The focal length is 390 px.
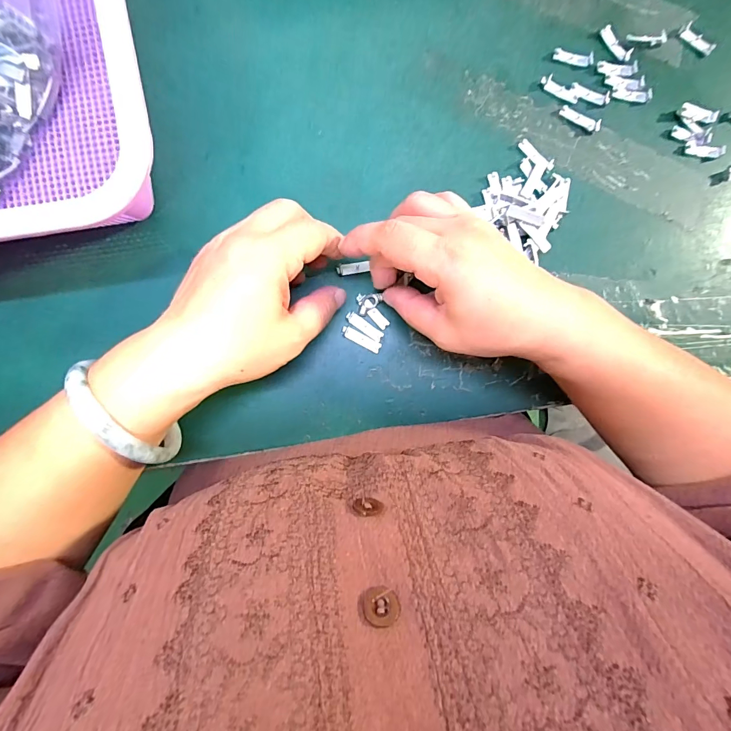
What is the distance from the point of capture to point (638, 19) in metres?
0.282

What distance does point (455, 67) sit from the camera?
0.277 m

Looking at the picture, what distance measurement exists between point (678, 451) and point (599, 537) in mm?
114

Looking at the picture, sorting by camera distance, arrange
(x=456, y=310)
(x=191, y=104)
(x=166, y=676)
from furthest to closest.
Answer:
(x=191, y=104) > (x=456, y=310) > (x=166, y=676)

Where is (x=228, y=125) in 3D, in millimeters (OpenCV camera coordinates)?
(-94, -165, 265)

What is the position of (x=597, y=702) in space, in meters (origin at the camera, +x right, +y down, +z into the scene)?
(0.070, 0.102, 0.116)

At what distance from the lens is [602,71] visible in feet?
0.918

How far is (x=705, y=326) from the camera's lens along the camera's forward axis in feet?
0.936

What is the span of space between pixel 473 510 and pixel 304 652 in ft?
0.267

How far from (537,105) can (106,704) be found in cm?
38.8

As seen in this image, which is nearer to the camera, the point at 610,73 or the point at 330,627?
the point at 330,627

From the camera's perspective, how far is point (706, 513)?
20.6cm

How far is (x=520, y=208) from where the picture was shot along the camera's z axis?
0.270m

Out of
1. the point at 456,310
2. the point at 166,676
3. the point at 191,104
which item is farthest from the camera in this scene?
the point at 191,104

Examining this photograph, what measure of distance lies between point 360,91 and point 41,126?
212 mm

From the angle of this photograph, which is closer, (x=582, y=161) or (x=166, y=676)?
(x=166, y=676)

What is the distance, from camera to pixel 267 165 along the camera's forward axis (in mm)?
267

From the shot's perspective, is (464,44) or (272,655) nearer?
(272,655)

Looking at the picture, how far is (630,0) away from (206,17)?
0.307 meters

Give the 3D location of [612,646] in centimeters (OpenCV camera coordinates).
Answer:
(8.0, 9.1, 12.5)

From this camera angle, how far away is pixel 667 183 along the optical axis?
285 millimetres

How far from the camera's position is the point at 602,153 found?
28.2 centimetres

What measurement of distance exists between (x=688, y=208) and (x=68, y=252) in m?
0.438
